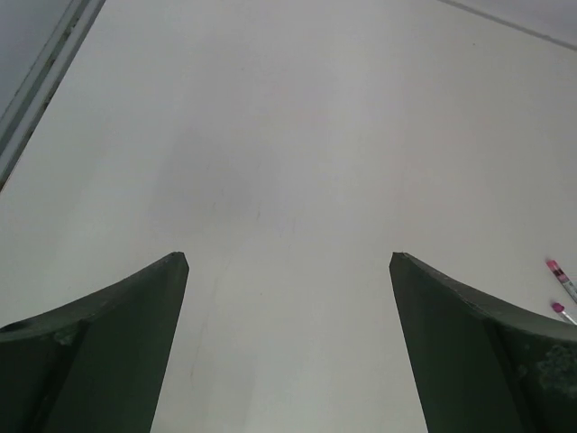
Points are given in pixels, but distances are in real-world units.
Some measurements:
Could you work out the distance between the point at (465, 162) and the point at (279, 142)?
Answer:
25.3 cm
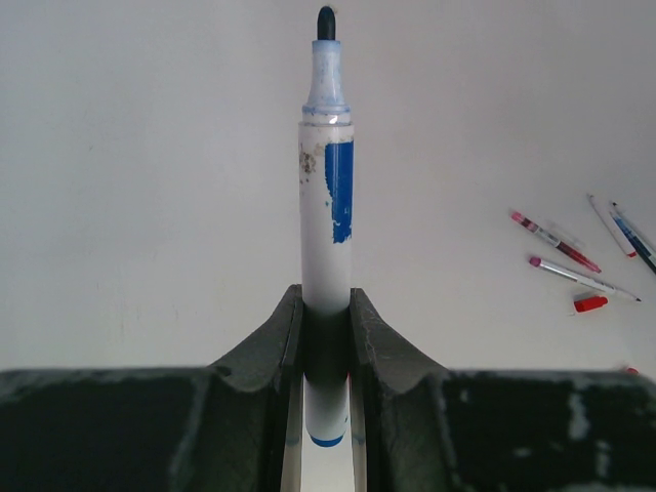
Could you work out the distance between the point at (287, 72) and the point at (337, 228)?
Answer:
40.8 cm
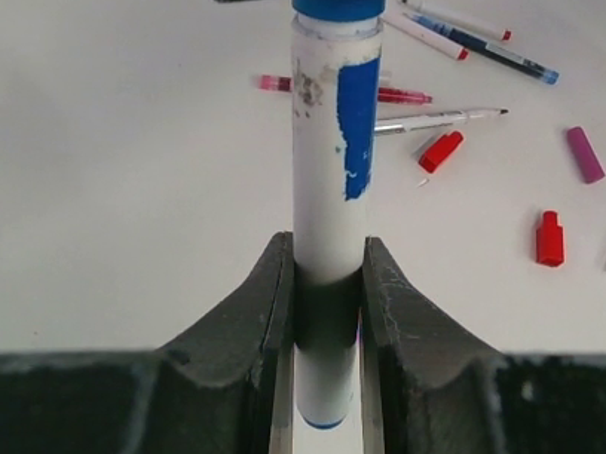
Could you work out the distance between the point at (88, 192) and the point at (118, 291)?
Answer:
6.3 cm
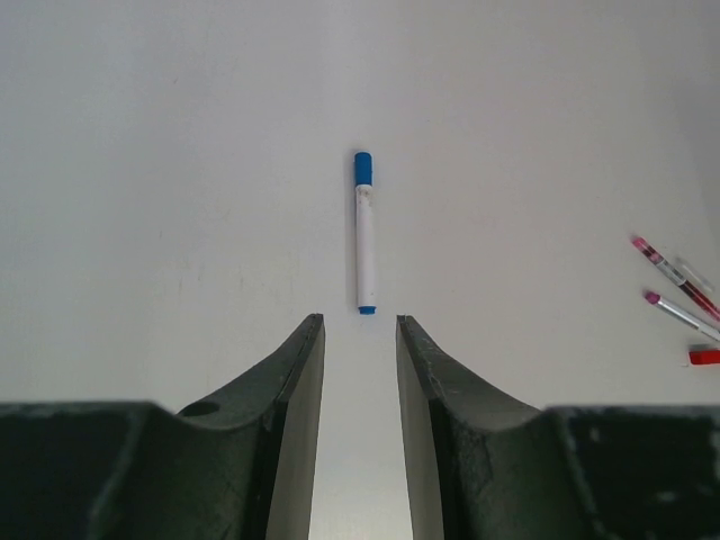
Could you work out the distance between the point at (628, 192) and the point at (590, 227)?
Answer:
6.2 cm
